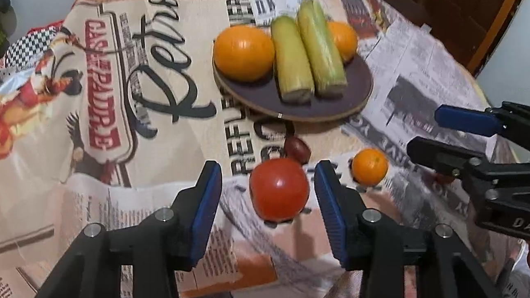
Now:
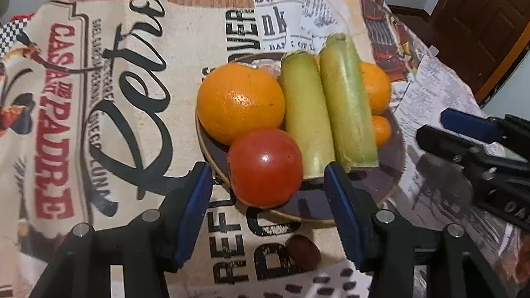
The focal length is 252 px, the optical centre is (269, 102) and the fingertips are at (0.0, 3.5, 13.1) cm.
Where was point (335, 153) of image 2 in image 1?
[312, 76]
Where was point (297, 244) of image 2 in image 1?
[292, 143]
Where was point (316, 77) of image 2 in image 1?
[295, 30]
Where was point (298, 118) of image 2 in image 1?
[284, 56]
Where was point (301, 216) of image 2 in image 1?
[293, 117]
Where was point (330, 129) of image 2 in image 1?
[308, 61]
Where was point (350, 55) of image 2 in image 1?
[317, 11]
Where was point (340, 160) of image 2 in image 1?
[317, 81]
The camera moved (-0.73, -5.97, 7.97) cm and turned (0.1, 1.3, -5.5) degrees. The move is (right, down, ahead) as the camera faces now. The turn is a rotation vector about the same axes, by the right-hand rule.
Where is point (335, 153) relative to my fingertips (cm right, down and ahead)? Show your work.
Same point in image 1: (312, 76)
Lens distortion: small
With the camera's turn undone = (312, 76) rotated by (-0.1, -1.3, 5.5) degrees = (308, 80)
Parallax in y = 80 - 153 = -73 px
Pixels from centre = 80 - 102 = -22 px
Depth = (focal length * move down - pixels from centre * move ahead) / parallax = (252 * (-5.97) - (-22) * 7.97) / (-73) = (-1504.44 - (-175.34)) / (-73) = -1329.1 / (-73) = 18.2 cm
Right of the camera: about 4.9 cm
Down from the camera: about 3.8 cm
From the fingertips = (right, down, depth) - fingertips = (4.9, 3.8, 18.2) - (0.0, 3.5, 13.1) = (4.9, 0.3, 5.1) cm
Is that point where the fingertips would close? no
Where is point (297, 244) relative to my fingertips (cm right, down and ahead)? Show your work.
Same point in image 1: (292, 143)
Lens distortion: too large to triangulate
Depth: about 15.2 cm
Right of the camera: about 1.9 cm
Down from the camera: about 9.7 cm
From the fingertips = (right, down, depth) - fingertips = (1.9, 9.7, 15.2) - (0.0, 3.5, 13.1) = (1.9, 6.2, 2.1) cm
Is that point where the fingertips would close? no
